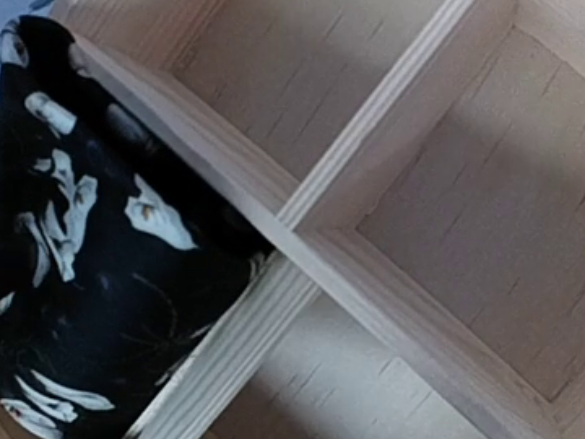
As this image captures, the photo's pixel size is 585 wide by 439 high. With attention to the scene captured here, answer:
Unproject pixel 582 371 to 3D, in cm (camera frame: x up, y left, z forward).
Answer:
(-3.9, -7.6, 12.8)

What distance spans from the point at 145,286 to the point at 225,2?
0.338ft

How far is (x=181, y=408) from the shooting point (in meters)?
0.11

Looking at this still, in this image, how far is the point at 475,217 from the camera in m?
0.14

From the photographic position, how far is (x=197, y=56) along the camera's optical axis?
0.17m

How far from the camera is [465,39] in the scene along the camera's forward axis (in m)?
0.10

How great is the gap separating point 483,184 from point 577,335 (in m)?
0.05

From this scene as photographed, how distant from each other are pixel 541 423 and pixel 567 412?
1.8 centimetres

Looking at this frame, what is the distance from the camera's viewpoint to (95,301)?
0.10 metres

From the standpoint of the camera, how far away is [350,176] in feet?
0.34

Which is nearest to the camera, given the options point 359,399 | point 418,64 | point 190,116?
point 418,64

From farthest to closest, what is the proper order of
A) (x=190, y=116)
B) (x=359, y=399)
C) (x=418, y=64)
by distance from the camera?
(x=359, y=399)
(x=190, y=116)
(x=418, y=64)

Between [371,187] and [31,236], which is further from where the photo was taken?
[371,187]

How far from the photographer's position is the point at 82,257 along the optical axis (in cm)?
9.9

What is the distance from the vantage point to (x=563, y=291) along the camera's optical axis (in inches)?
5.19

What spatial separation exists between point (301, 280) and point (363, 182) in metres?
0.03

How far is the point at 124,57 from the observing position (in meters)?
0.14

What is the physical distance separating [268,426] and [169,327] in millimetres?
70

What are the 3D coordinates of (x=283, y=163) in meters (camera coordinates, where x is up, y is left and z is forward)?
(0.016, 0.002, 0.155)

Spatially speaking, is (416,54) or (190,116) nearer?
(416,54)

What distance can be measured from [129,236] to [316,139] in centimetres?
7.2

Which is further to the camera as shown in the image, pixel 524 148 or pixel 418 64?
pixel 524 148

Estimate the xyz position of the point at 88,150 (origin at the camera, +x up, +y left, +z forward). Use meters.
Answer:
(0.013, 0.038, 0.098)
